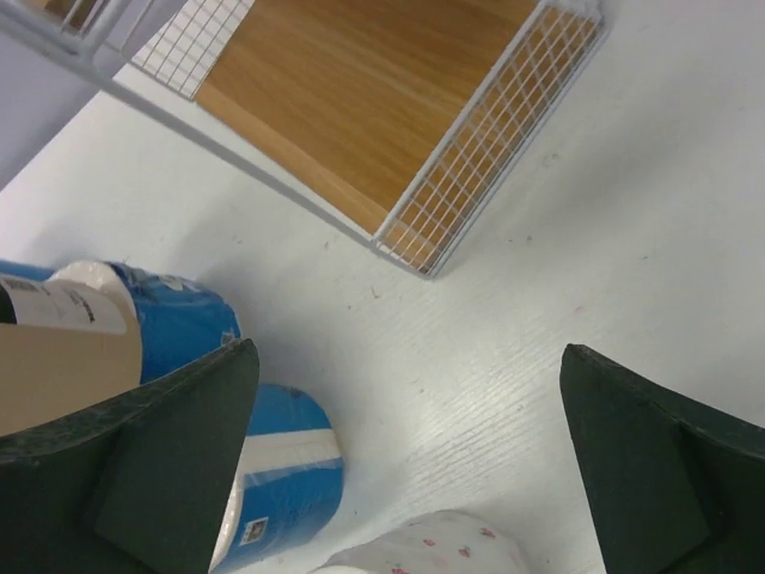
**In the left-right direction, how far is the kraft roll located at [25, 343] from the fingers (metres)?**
Left 0.178 m.

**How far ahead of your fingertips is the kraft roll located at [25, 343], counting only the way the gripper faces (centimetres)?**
~5.0 cm.

